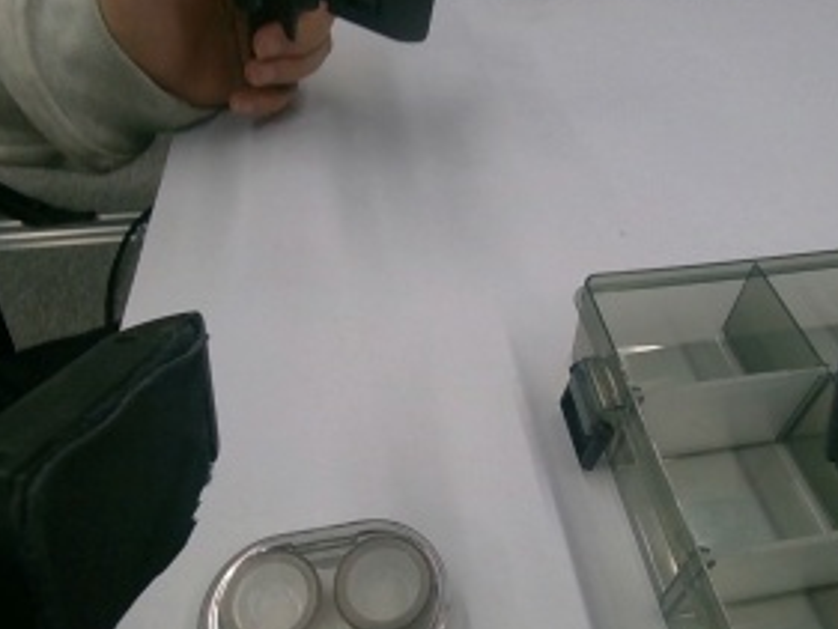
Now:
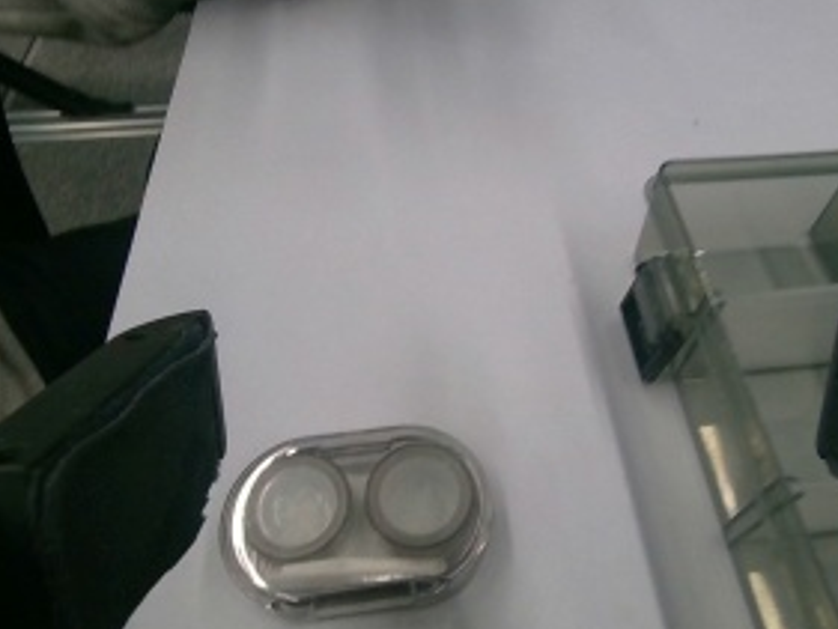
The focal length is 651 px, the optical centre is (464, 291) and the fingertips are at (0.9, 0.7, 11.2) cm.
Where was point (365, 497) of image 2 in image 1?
[334, 589]
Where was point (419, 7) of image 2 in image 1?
[376, 134]
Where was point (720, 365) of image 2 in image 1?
[644, 452]
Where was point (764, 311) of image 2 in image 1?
[686, 401]
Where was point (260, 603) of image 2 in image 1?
out of view
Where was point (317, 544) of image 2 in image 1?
out of view
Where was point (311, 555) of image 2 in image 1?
out of view
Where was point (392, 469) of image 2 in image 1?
[357, 561]
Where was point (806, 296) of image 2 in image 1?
[714, 388]
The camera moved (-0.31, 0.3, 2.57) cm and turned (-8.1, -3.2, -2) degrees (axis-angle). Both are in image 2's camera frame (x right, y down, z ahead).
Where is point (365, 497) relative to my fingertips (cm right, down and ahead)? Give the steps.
Match in image 1: (334, 589)
Lens distortion: small
Corrected for the turn = (334, 589) rotated by (8.1, 3.2, 2) degrees = (369, 478)
Shift in y = 478 - 497 = -19 px
Pixels from centre = 478 - 291 = 187 px
Depth = (focal length × move down - pixels from centre × move ahead) / shift = (651 × 0.3 - 187 × 2.57) / (-19) = (195.3 - 480.59) / (-19) = -285.29 / (-19) = 15.0 cm
Right of the camera = (x - centre x) × depth / focal length = (365 - 464) × 15.0 / 651 = -2.3 cm
Down from the camera = (y - centre y) × depth / focal length = (497 - 291) × 15.0 / 651 = 4.7 cm
From the fingertips = (right, down, depth) - fingertips = (-2.3, 4.7, 15.0) - (0.9, 0.7, 11.2) = (-3.2, 4.0, 3.8) cm
Is that point where the fingertips would close? no
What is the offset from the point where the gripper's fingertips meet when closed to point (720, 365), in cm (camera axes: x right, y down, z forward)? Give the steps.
Match in image 1: (644, 452)
Lens distortion: small
Corrected for the turn = (644, 452) rotated by (8.1, 3.2, 2) degrees = (675, 366)
Shift in x = 675 - 720 = -45 px
Pixels from centre = 675 - 464 = 211 px
Depth = (focal length × move right - pixels from centre × move ahead) / shift = (651 × (-0.31) - 211 × 2.57) / (-45) = (-201.81 - 542.27) / (-45) = -744.08 / (-45) = 16.5 cm
Right of the camera = (x - centre x) × depth / focal length = (720 - 464) × 16.5 / 651 = 6.5 cm
Down from the camera = (y - centre y) × depth / focal length = (365 - 291) × 16.5 / 651 = 1.9 cm
From the fingertips = (right, down, depth) - fingertips = (6.5, 1.9, 16.5) - (0.9, 0.7, 11.2) = (5.6, 1.2, 5.3) cm
Is that point where the fingertips would close? no
